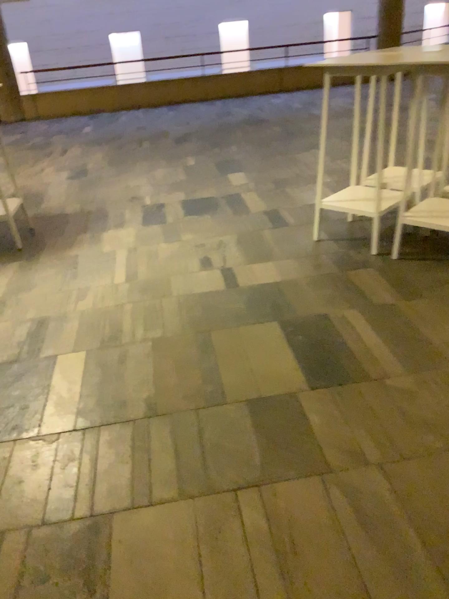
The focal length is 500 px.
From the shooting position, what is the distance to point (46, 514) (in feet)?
5.67

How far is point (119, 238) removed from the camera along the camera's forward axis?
13.1 feet

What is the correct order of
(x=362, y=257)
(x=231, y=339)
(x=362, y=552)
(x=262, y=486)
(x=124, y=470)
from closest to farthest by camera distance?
(x=362, y=552), (x=262, y=486), (x=124, y=470), (x=231, y=339), (x=362, y=257)

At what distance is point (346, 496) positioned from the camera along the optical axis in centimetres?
169

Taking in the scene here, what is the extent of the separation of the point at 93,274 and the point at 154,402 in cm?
151

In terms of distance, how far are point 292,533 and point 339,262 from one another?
2035 mm

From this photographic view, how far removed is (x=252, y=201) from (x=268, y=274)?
1.46m

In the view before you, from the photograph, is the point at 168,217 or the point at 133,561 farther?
the point at 168,217

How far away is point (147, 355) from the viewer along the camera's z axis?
2527mm

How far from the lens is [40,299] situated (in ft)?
10.4

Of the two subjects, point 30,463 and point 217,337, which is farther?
point 217,337

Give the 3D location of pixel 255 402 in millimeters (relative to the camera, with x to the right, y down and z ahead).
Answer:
(136, 472, 2150)

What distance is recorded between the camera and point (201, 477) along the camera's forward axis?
181cm

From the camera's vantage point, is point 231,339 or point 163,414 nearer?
point 163,414

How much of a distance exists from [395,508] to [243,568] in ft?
1.76

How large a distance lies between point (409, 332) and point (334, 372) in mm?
504

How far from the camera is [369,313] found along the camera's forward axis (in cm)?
269

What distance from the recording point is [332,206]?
346 centimetres

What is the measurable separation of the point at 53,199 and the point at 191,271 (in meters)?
2.34

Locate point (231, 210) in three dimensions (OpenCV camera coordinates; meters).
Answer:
(0.07, -0.72, 4.34)

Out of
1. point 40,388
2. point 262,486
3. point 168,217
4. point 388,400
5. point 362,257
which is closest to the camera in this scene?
point 262,486

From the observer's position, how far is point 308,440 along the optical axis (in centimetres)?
193

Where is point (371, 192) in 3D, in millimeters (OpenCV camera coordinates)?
(1072, -730, 3598)
